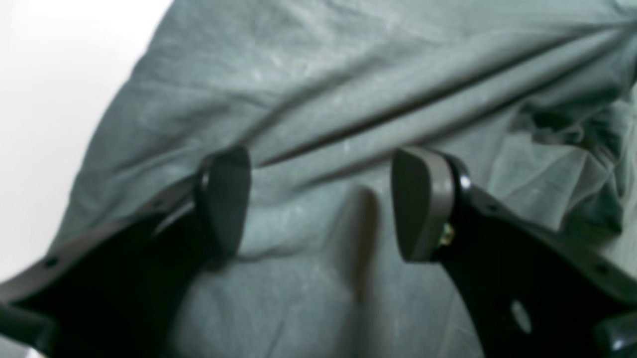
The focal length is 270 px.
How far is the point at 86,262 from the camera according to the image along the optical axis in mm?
53

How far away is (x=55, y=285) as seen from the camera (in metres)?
0.048

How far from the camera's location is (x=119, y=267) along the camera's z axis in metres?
0.059

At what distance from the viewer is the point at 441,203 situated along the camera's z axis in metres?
0.077

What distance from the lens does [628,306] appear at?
4.4 cm
